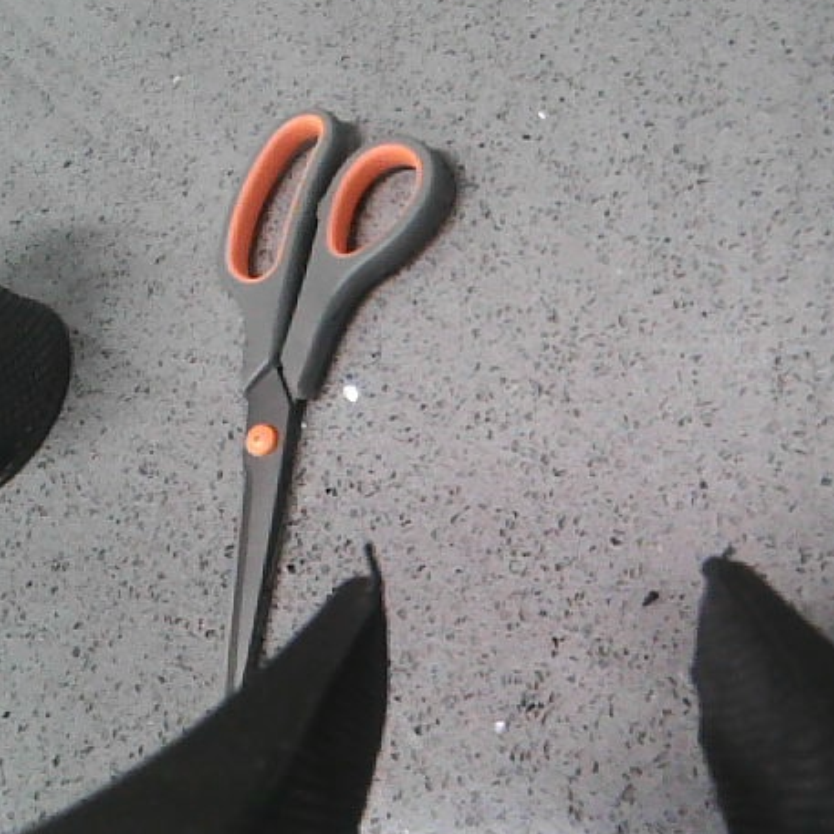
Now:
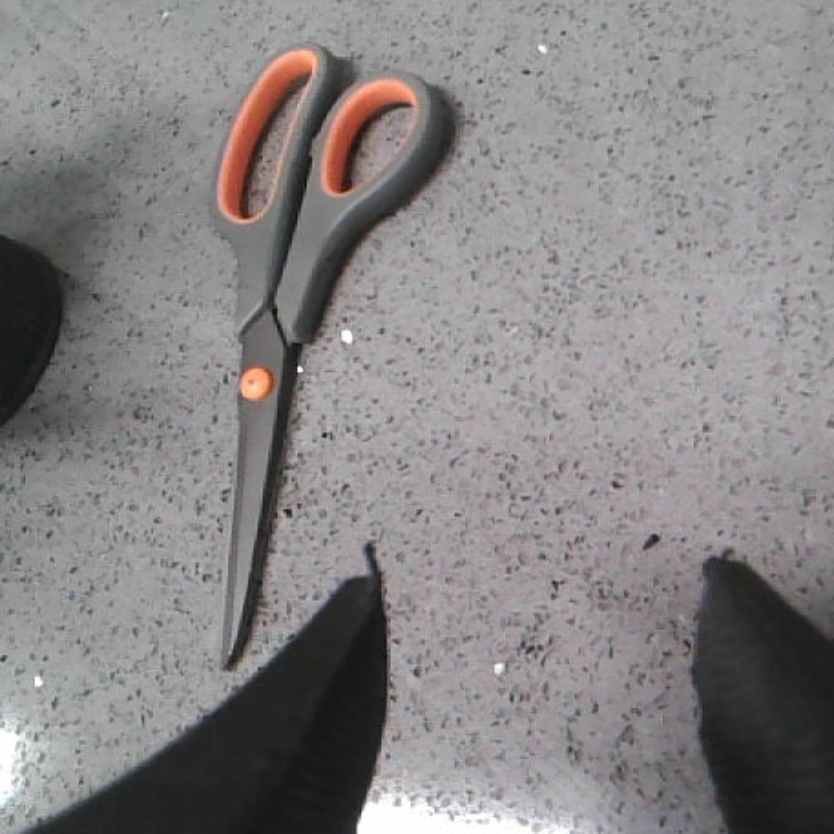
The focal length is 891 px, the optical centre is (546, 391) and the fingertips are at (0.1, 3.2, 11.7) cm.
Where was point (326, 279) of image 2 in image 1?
[331, 337]
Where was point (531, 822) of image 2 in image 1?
out of view
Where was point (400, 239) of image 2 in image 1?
[403, 298]
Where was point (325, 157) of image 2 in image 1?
[331, 218]
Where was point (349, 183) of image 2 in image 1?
[354, 243]
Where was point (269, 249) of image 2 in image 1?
[275, 307]
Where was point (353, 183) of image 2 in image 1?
[358, 243]
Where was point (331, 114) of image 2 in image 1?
[337, 176]
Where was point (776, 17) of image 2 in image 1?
[766, 85]
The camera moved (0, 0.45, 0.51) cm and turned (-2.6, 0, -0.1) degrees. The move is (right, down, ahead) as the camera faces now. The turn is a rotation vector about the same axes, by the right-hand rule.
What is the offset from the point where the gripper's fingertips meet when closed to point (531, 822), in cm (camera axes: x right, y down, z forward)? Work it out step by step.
Match in image 1: out of view, so can't triangulate
Estimated depth ≈ 21.0 cm
Right of the camera ≈ -0.3 cm
Down from the camera ≈ 10.0 cm
Offset = (right, down, depth) - fingertips = (-0.3, 10.0, 21.0) - (0.1, 3.2, 11.7) = (-0.4, 6.8, 9.3) cm
Between the fingers? no
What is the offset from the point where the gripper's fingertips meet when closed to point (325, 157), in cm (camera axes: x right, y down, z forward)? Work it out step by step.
Match in image 1: (331, 218)
Lens distortion: small
Without the rotation = (331, 218) rotated by (2.6, 0, 0.1) degrees = (329, 175)
Parallax in y = 175 - 157 = 18 px
Pixels from centre = 175 - 391 = -216 px
Depth = (focal length · move down - pixels from centre · move ahead) / parallax = (891 · 0.45 - (-216) · 0.51) / 18 = (400.95 - (-110.16)) / 18 = 511.11 / 18 = 28.4 cm
Right of the camera = (x - centre x) · depth / focal length = (325 - 546) · 28.4 / 891 = -7.0 cm
Down from the camera = (y - centre y) · depth / focal length = (157 - 391) · 28.4 / 891 = -7.5 cm
Offset = (right, down, depth) - fingertips = (-7.0, -7.5, 28.4) - (0.1, 3.2, 11.7) = (-7.1, -10.7, 16.7) cm
Between the fingers? no
